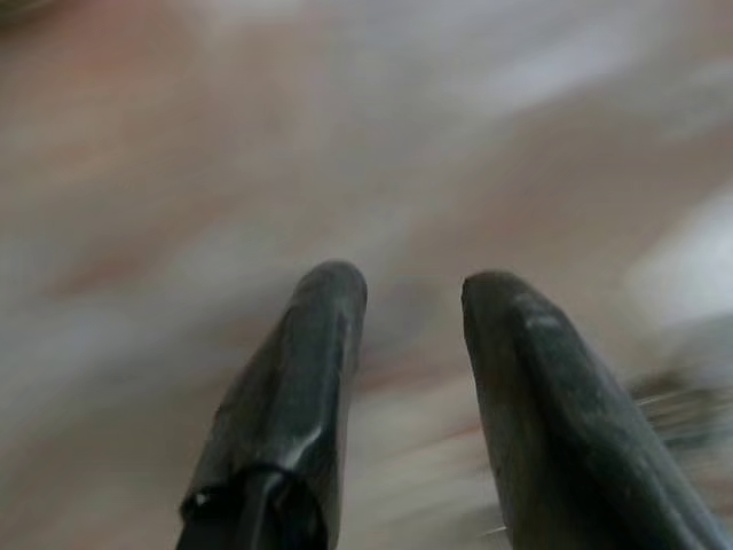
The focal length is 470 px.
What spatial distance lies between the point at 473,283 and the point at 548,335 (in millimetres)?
26

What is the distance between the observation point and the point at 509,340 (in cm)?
6.9

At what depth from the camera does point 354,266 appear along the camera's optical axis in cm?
9.3

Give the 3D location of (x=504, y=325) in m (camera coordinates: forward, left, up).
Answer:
(0.072, -0.022, -0.009)

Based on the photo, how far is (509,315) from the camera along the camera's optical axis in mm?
73

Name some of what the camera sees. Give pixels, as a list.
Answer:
- keys [687, 401]
- marbled board [173, 138]

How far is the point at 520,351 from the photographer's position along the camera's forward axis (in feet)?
0.21

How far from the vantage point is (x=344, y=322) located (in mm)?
70

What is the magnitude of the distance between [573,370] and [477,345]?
0.88 inches

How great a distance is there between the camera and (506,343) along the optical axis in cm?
6.9

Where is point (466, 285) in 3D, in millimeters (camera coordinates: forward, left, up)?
(92, -21, -4)

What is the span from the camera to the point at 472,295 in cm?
8.9

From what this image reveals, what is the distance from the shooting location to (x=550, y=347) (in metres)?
0.06
